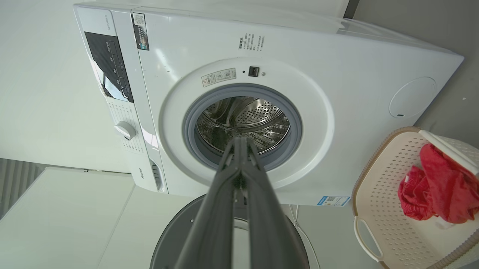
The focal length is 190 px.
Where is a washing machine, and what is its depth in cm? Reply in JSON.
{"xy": [305, 81], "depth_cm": 42.2}
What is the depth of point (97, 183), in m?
1.369
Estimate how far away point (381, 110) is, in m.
0.453
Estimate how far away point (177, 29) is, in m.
0.344
